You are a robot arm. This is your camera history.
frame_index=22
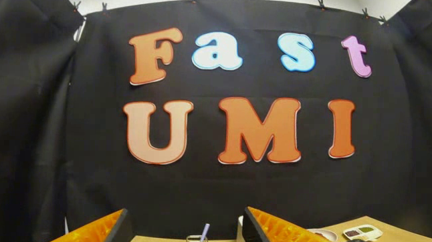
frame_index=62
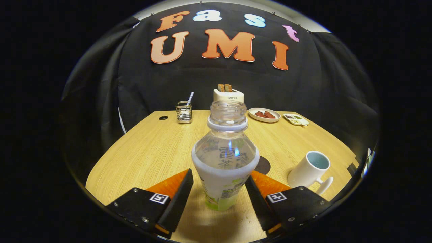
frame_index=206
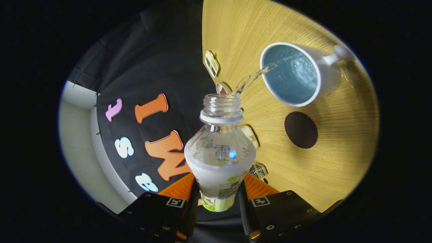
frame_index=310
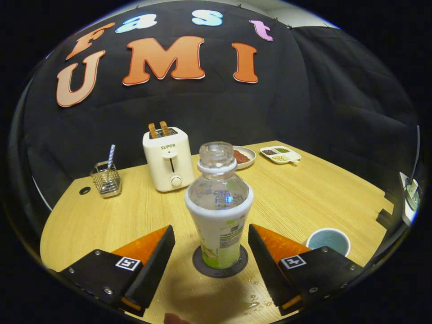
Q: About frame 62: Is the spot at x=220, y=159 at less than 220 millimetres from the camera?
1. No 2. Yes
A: 2
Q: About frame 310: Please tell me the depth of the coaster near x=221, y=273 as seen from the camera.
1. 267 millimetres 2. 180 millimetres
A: 2
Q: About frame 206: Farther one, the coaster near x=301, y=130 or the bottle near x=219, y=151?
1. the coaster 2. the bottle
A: 1
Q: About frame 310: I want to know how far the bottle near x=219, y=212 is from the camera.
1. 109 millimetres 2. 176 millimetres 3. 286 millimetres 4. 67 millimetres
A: 1
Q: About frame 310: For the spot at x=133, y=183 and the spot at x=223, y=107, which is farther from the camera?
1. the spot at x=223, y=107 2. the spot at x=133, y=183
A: 1
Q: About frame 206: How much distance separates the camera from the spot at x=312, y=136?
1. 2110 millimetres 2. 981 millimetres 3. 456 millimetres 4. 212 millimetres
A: 4
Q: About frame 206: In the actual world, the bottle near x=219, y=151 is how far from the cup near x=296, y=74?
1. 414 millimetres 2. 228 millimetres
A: 2
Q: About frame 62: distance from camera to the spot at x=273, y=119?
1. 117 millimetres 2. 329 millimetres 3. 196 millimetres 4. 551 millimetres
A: 4
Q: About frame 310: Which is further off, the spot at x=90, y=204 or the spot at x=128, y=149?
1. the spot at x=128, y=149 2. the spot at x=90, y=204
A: 1
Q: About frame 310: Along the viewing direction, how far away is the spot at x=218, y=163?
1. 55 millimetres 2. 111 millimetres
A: 2
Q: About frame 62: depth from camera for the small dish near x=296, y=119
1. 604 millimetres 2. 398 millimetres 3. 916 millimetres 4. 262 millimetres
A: 1
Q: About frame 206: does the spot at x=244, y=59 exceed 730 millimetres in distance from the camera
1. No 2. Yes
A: 1
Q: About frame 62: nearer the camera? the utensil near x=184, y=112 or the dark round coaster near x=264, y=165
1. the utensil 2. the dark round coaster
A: 2
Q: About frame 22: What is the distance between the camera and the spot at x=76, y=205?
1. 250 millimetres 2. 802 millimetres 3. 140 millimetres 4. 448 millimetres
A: 2
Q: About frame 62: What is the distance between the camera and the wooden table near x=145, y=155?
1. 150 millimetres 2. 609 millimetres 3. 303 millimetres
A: 3
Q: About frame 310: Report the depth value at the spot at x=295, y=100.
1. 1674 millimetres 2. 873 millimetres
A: 2
